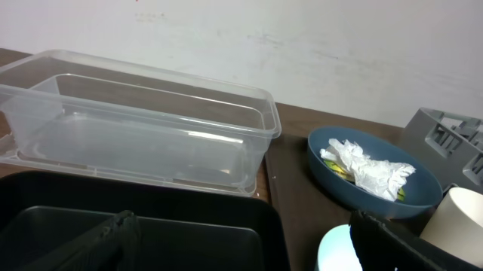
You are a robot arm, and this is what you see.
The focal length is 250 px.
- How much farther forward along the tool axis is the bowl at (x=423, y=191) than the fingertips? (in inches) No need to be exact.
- About 9 inches.
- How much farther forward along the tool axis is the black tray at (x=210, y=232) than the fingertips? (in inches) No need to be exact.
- About 5 inches.
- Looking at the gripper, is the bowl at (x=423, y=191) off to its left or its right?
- My answer: right.
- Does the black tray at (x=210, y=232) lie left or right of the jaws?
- Looks like left.
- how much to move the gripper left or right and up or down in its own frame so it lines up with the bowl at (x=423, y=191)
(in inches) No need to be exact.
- You'd move 11 inches right and 7 inches down.
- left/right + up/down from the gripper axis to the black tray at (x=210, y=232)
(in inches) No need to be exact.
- You'd move 1 inch left and 6 inches down.
